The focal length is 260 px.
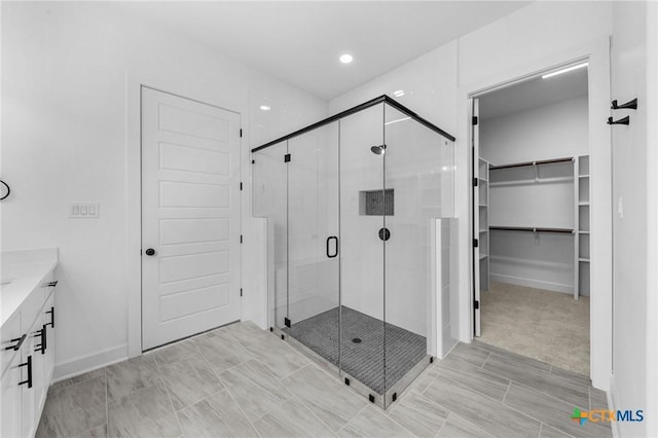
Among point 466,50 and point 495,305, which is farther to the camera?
point 495,305

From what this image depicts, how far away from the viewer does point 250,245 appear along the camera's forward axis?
302cm

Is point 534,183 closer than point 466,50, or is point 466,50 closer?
point 466,50

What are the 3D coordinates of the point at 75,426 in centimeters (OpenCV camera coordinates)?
(-151, 124, 158)

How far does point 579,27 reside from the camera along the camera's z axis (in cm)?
201

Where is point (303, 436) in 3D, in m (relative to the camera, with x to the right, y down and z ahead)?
(-0.14, 1.24, 1.50)

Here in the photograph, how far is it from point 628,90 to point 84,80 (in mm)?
3537

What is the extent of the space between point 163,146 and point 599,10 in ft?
12.1

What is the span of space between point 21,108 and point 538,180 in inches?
245

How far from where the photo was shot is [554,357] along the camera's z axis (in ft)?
7.58

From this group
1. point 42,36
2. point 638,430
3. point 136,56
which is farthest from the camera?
point 136,56

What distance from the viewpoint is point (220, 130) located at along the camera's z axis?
2.86 m

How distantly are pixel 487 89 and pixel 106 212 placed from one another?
355cm

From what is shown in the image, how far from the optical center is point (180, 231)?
261 cm

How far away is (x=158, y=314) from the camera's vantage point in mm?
2488

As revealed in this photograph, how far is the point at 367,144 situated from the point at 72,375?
2955mm

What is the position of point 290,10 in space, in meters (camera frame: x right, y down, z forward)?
(-0.33, -1.81, 2.29)

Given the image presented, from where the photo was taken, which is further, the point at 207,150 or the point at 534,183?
the point at 534,183

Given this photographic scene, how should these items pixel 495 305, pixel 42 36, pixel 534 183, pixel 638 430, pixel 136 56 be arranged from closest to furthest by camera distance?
1. pixel 638 430
2. pixel 42 36
3. pixel 136 56
4. pixel 495 305
5. pixel 534 183

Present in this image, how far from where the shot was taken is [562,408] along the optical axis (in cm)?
171

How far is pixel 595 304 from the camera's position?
1.93 meters

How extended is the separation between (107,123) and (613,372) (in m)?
4.22

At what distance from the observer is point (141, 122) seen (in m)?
2.37
